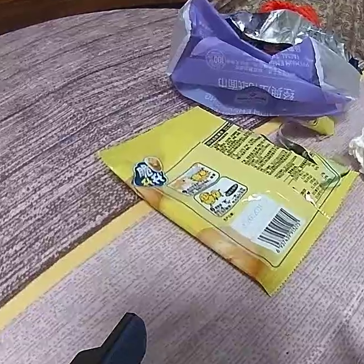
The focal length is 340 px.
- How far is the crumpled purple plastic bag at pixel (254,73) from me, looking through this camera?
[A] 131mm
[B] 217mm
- B
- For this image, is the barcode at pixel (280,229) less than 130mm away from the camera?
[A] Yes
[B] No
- B
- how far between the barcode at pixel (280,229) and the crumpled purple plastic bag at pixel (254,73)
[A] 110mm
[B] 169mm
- A
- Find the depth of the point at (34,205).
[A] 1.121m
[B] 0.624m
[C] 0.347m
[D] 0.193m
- D
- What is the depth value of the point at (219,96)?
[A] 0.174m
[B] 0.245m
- B
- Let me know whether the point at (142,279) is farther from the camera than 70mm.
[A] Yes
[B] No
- A
